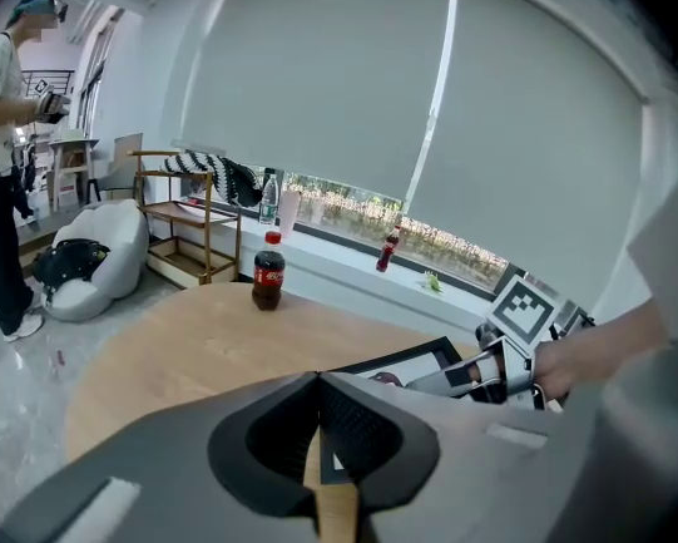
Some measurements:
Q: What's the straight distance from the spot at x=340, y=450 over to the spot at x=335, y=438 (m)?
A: 0.007m
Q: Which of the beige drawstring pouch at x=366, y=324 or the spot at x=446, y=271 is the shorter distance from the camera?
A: beige drawstring pouch not visible
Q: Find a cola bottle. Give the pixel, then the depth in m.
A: x=267, y=271, 0.333m
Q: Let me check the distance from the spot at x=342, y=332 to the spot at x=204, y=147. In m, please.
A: 1.027m
